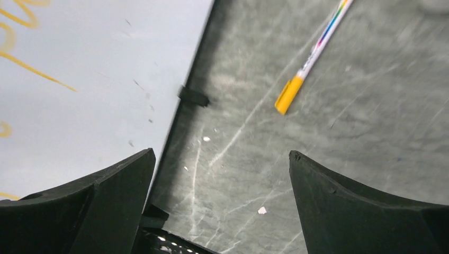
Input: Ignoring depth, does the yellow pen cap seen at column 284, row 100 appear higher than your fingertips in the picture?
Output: yes
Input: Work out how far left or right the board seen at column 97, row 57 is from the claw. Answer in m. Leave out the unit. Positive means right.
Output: -0.119
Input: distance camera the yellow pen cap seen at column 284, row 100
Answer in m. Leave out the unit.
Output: 0.243
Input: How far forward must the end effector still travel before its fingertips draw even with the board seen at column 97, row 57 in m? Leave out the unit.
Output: 0.107
